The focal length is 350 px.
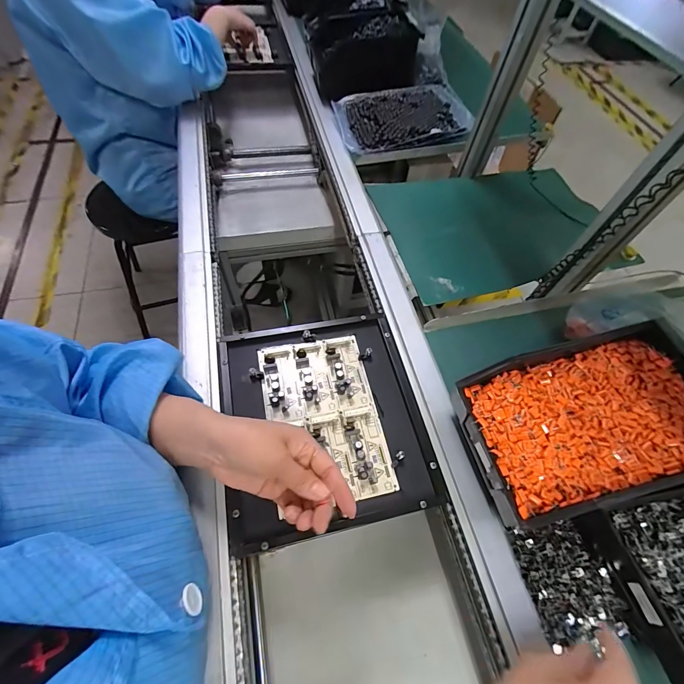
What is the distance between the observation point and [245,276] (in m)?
0.861

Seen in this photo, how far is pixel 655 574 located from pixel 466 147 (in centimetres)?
72.8

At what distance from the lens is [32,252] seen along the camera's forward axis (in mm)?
1413

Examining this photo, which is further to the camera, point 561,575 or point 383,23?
point 383,23

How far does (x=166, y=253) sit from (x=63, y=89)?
695mm

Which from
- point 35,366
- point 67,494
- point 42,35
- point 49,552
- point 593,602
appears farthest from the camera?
point 42,35

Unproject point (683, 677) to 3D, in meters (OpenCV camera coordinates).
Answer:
(0.277, 0.271, 0.282)

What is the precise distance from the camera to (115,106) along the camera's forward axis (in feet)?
2.313

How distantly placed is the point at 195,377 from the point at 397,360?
265mm

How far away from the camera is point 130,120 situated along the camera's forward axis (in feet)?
2.407

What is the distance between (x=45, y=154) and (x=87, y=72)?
1.338m

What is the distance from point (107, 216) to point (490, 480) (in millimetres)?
1070

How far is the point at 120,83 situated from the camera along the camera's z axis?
64.7cm

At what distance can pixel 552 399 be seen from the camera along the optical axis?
374mm

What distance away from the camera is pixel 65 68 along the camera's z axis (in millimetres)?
647

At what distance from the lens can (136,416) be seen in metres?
0.326

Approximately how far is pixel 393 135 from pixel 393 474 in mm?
646

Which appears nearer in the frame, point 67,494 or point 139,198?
point 67,494

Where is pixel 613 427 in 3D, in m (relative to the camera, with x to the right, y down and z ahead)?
(0.278, 0.088, 0.356)

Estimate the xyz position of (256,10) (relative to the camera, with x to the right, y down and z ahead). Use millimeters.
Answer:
(-249, -962, 1009)

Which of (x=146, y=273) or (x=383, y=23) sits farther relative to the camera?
(x=146, y=273)

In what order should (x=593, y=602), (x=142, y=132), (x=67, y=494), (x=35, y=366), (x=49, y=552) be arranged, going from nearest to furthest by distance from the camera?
(x=49, y=552) → (x=67, y=494) → (x=35, y=366) → (x=593, y=602) → (x=142, y=132)

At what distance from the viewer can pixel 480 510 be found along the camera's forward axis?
0.390 meters
